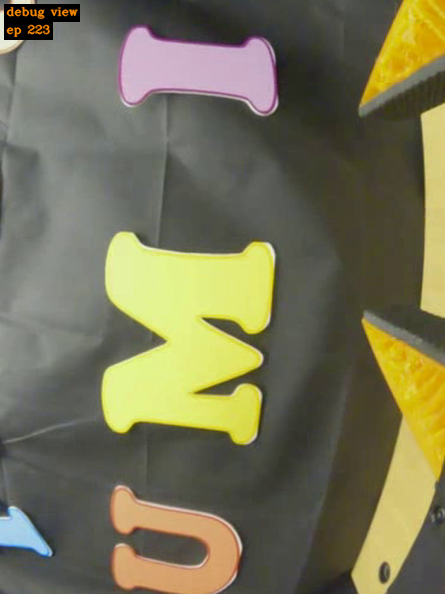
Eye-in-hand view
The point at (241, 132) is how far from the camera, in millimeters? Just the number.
569
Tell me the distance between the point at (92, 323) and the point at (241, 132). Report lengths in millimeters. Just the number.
418
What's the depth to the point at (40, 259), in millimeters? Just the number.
609
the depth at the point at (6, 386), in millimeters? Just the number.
620
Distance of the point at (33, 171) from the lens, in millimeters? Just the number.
597
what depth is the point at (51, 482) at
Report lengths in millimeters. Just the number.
637
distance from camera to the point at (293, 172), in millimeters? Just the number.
579
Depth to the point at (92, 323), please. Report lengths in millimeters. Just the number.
611
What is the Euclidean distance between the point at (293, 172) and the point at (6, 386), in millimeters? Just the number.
705
